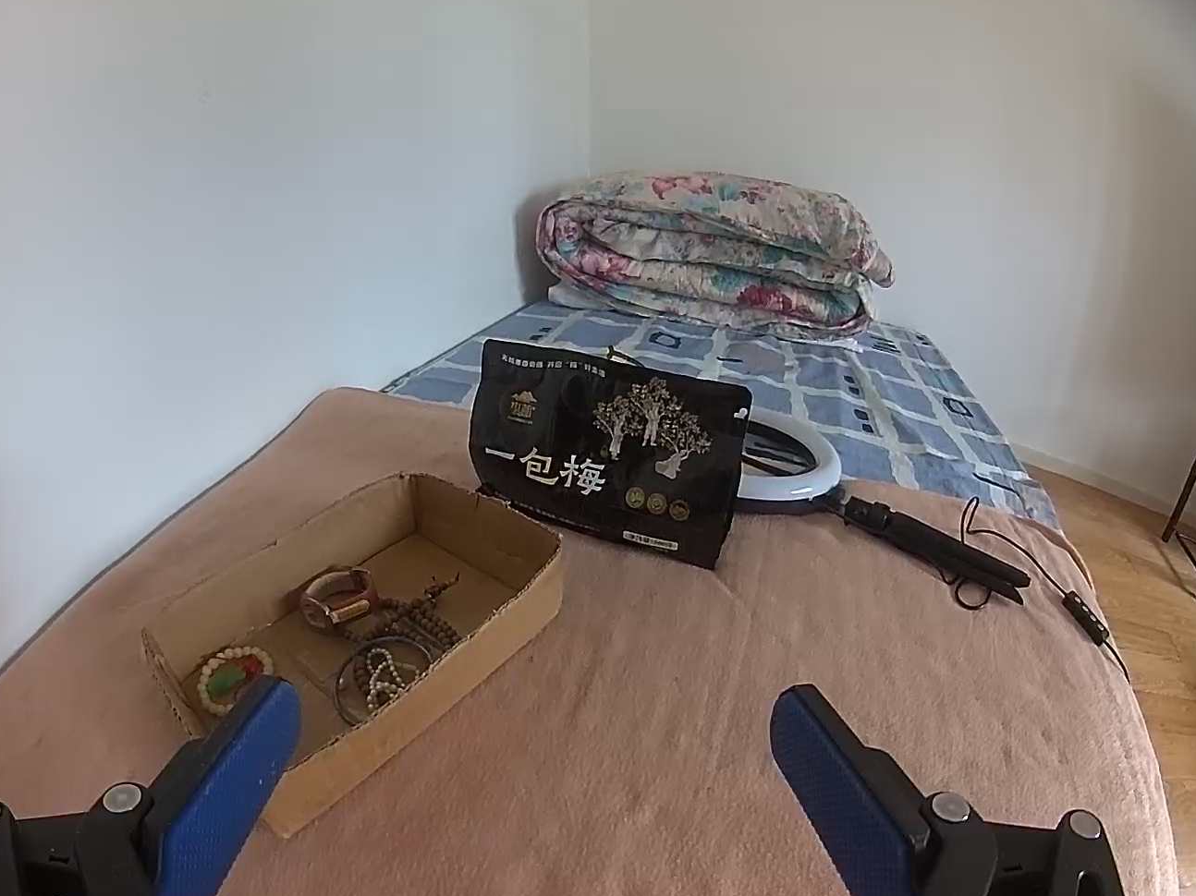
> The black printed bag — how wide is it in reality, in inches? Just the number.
5.7
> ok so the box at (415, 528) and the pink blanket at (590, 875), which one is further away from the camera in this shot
box
